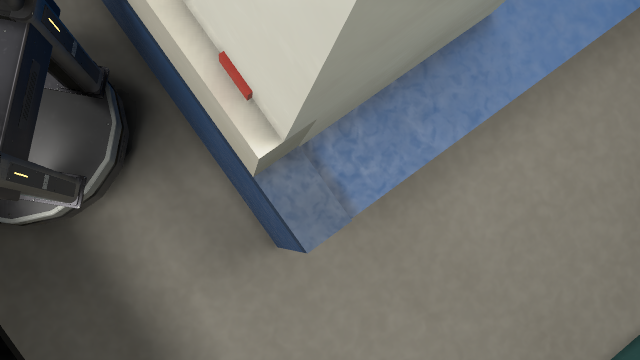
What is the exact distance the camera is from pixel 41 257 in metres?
2.055

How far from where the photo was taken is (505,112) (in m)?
2.346

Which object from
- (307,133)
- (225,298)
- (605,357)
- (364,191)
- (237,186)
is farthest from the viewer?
(605,357)

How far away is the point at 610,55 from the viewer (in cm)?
243.4

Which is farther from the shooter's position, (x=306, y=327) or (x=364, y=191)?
(x=306, y=327)

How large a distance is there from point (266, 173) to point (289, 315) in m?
0.999

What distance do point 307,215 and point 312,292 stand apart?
941 mm

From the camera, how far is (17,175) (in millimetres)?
1312

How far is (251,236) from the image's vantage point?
2.162m

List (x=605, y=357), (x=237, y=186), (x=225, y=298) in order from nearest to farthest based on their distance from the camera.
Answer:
(x=237, y=186) < (x=225, y=298) < (x=605, y=357)

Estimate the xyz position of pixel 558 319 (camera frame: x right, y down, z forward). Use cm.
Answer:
(91.0, 53.2, 229.5)

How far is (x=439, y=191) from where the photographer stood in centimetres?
227.7

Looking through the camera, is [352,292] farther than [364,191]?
Yes

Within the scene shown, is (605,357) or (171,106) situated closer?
(171,106)

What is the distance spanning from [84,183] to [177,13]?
40.52 inches

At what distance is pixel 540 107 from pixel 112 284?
5.699ft

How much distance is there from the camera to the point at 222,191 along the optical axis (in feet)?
7.095

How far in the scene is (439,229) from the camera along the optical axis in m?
2.263

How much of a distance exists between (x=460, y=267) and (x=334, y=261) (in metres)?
0.481

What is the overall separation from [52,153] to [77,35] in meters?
0.523

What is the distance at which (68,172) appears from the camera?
1854mm

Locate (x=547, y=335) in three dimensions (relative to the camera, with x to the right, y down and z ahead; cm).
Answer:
(86.4, 59.0, 228.3)

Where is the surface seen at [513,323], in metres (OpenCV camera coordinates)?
(0.730, 0.541, 2.268)
